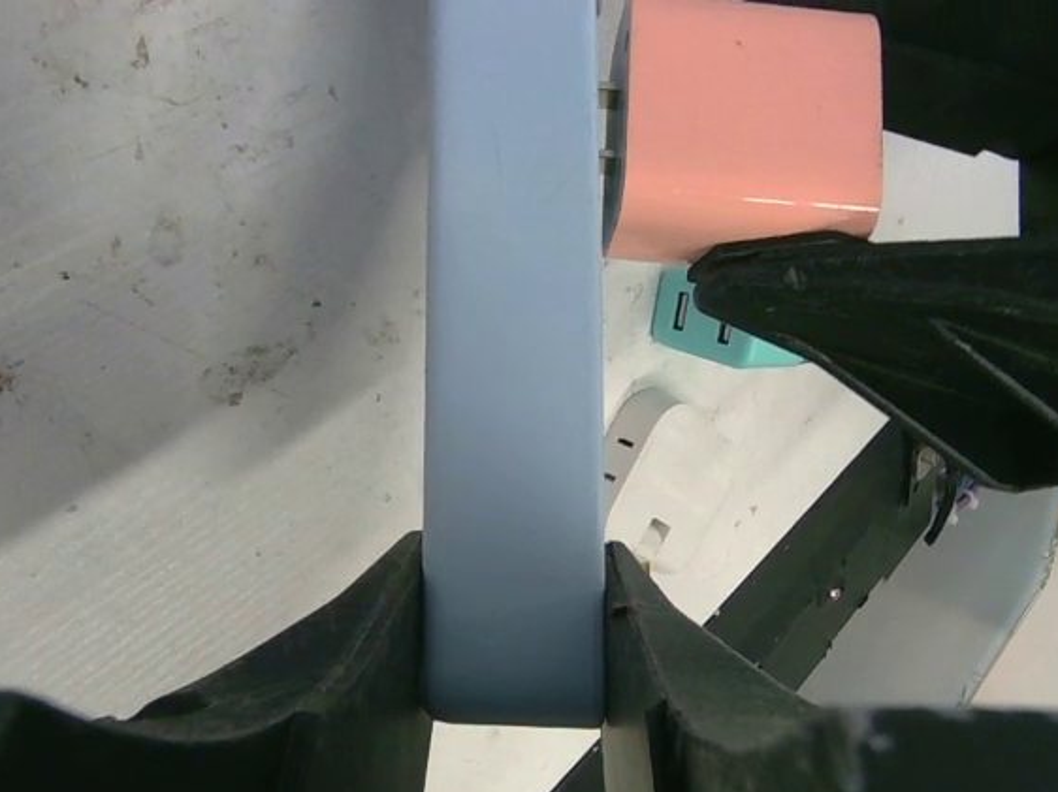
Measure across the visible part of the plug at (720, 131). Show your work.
Real span ≈ 4.2 cm
Edges: (620, 131), (881, 131)
Apparent span = 881 − 620 = 261 px
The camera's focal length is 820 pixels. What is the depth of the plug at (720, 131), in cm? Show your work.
Distance = focal length × real span ÷ apparent span = 820 × 4.2 ÷ 261 = 13.2 cm
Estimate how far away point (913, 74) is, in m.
0.159
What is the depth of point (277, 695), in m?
0.078
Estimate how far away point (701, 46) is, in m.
0.129
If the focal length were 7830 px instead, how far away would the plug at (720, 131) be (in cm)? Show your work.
Distance = focal length × real span ÷ apparent span = 7830 × 4.2 ÷ 261 = 126.0 cm
